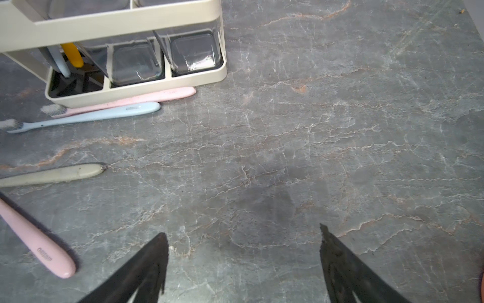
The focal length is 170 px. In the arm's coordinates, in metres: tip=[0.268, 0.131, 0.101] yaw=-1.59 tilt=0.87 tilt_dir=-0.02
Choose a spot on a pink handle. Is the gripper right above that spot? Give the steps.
Pink handle: at (48, 251)
Where the gripper would land: (243, 236)
Error right in the picture ≈ -0.187 m
Error up in the picture ≈ -0.015 m
Picture right, in the arm's axes = (cos(yaw), sin(yaw)) = (cos(-1.59), sin(-1.59)) = (-0.019, -1.000)
Picture up, in the arm's axes = (-sin(yaw), cos(yaw)) = (1.000, -0.019)
Move = error right × picture right + error up × picture up = -0.187 × (-0.019, -1.000) + (-0.015) × (1.000, -0.019) = (-0.011, 0.187) m
Goal = tip + move = (0.268, 0.131) + (-0.011, 0.187) = (0.257, 0.318) m
Length of the move = √((-0.011)² + 0.187²) = 0.187 m
Lined up (within 0.02 m)? 0.187 ≥ 0.02, so no
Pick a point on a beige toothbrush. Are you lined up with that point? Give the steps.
Beige toothbrush: at (84, 171)
Where the gripper would land: (243, 236)
Error right in the picture ≈ -0.178 m
Error up in the picture ≈ 0.059 m
Picture right, in the arm's axes = (cos(yaw), sin(yaw)) = (cos(-1.59), sin(-1.59)) = (-0.019, -1.000)
Picture up, in the arm's axes = (-sin(yaw), cos(yaw)) = (1.000, -0.019)
Move = error right × picture right + error up × picture up = -0.178 × (-0.019, -1.000) + 0.059 × (1.000, -0.019) = (0.062, 0.177) m
Goal = tip + move = (0.268, 0.131) + (0.062, 0.177) = (0.330, 0.308) m
Length of the move = √(0.062² + 0.177²) = 0.188 m
Lined up (within 0.02 m)? 0.188 ≥ 0.02, so no
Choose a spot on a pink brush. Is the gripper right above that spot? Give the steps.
Pink brush: at (56, 110)
Where the gripper would land: (243, 236)
Error right in the picture ≈ -0.234 m
Error up in the picture ≈ 0.128 m
Picture right, in the arm's axes = (cos(yaw), sin(yaw)) = (cos(-1.59), sin(-1.59)) = (-0.019, -1.000)
Picture up, in the arm's axes = (-sin(yaw), cos(yaw)) = (1.000, -0.019)
Move = error right × picture right + error up × picture up = -0.234 × (-0.019, -1.000) + 0.128 × (1.000, -0.019) = (0.132, 0.232) m
Goal = tip + move = (0.268, 0.131) + (0.132, 0.232) = (0.400, 0.363) m
Length of the move = √(0.132² + 0.232²) = 0.267 m
Lined up (within 0.02 m)? 0.267 ≥ 0.02, so no
